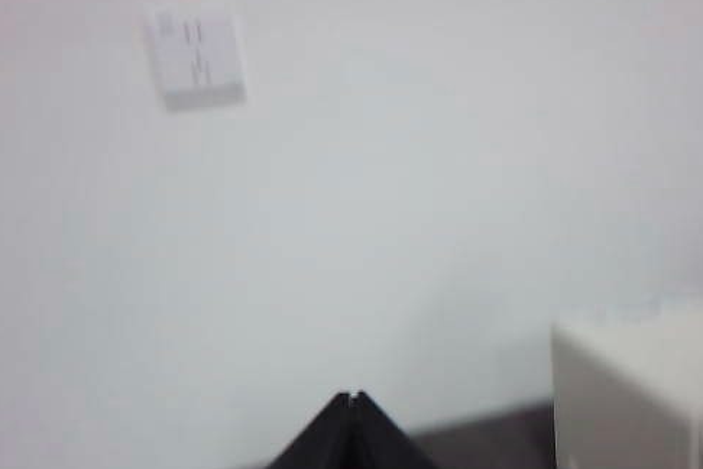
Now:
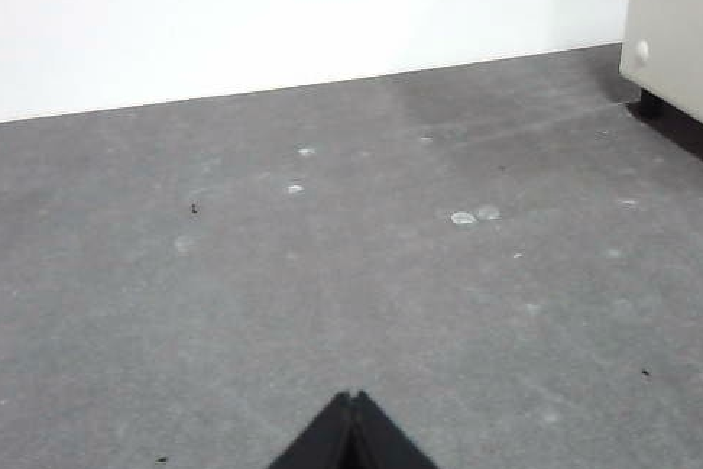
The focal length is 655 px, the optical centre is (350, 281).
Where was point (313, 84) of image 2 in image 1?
hidden
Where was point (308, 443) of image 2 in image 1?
on the gripper
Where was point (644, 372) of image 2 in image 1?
out of view
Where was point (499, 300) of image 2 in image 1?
out of view
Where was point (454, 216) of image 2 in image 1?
out of view
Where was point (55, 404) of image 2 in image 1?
out of view
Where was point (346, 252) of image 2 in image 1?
out of view
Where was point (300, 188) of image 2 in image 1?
out of view
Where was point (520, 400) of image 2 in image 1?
out of view
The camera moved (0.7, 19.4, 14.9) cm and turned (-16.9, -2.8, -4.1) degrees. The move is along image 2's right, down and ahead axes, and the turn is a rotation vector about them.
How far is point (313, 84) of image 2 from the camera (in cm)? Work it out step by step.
Same point in image 1: hidden, so can't triangulate
Depth by eye ≈ 71.3 cm
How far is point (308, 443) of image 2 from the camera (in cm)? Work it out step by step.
Same point in image 1: it moves with the camera, so can't triangulate
Depth by eye ≈ 10.5 cm
